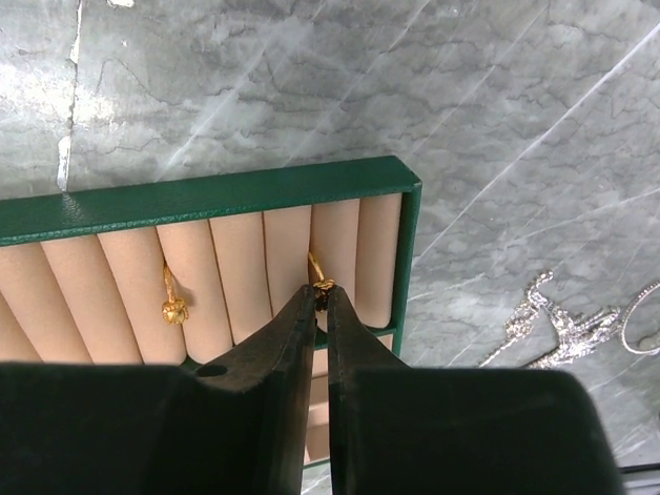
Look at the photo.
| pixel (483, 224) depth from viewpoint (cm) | 18.2 |
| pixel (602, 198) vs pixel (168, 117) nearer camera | pixel (168, 117) |
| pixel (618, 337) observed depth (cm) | 26.9 |
